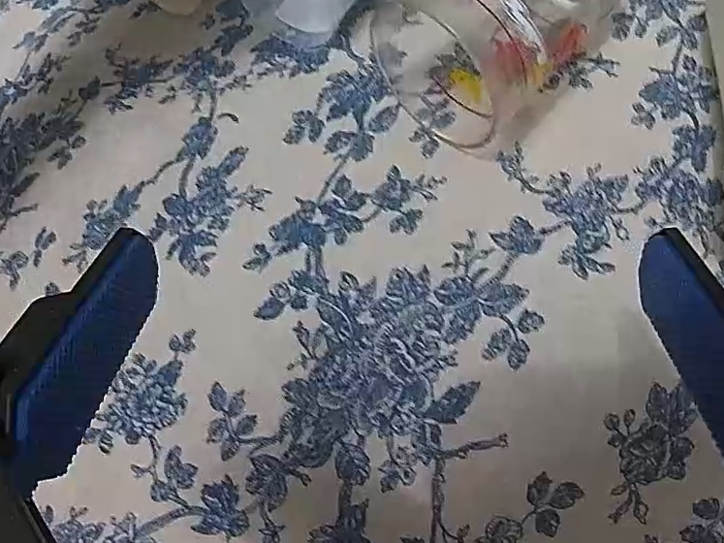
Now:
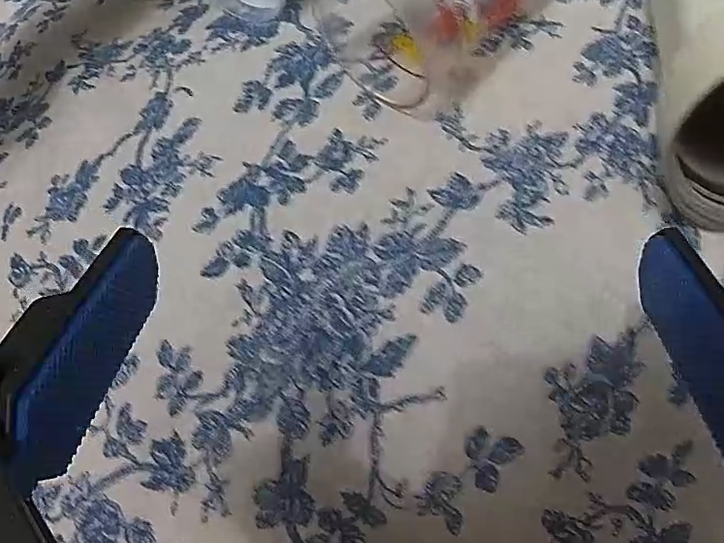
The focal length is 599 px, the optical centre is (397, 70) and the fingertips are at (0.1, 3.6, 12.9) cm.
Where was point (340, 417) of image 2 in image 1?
[402, 464]
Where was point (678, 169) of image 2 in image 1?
out of view
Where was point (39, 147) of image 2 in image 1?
[73, 169]
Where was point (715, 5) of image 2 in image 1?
out of view
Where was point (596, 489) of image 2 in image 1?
[652, 531]
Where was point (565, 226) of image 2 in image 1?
[626, 272]
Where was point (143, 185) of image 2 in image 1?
[188, 216]
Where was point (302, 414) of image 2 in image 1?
[362, 460]
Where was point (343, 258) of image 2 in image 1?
[403, 302]
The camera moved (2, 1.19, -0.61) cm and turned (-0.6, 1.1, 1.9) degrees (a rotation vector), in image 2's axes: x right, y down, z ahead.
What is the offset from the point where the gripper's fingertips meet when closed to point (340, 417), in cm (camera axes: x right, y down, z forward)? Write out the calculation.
Same point in image 1: (402, 464)
Lens distortion: too large to triangulate
Depth: about 16.4 cm
Right of the camera: about -1.8 cm
Down from the camera: about 10.9 cm
Offset = (right, down, depth) - fingertips = (-1.8, 10.9, 16.4) - (0.1, 3.6, 12.9) = (-1.9, 7.3, 3.5) cm
Between the fingers? no
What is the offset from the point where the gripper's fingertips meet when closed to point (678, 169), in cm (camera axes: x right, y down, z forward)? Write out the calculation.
Same point in image 1: out of view, so can't triangulate
Depth: about 17.2 cm
Right of the camera: about 8.9 cm
Down from the camera: about 3.1 cm
Offset = (right, down, depth) - fingertips = (8.9, 3.1, 17.2) - (0.1, 3.6, 12.9) = (8.8, -0.5, 4.3) cm
Between the fingers? no
